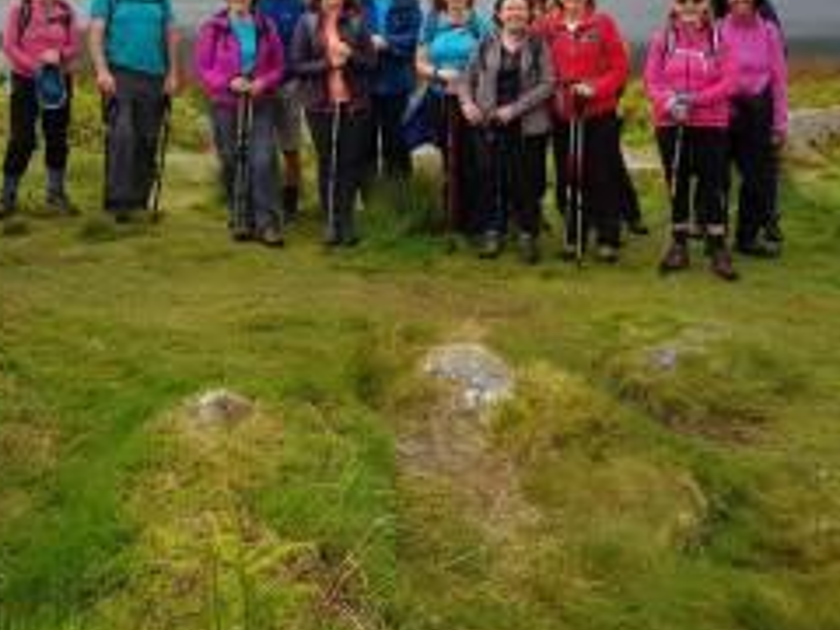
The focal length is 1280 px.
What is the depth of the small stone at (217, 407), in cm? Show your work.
Opposite edges: (189, 409), (253, 402)
Actual span ≈ 30.2 cm
Span in pixels = √((253 - 189)² + (409 - 402)²) = 64 px
Depth = focal length × actual span / span in pixels = 1280 × 30.2 / 64 = 604.0 cm
